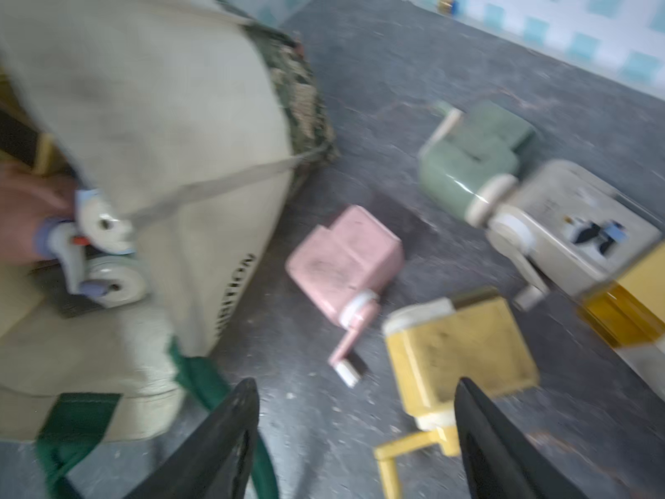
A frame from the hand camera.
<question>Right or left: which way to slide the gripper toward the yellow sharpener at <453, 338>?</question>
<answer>right</answer>
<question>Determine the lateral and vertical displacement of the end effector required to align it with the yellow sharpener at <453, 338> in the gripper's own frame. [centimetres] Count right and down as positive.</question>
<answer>[6.3, 4.8]</answer>
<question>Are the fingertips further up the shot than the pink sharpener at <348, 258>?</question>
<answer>no</answer>
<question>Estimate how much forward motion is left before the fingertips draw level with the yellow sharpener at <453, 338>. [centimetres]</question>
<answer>7.8</answer>
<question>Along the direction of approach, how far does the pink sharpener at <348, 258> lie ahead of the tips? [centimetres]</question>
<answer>12.4</answer>
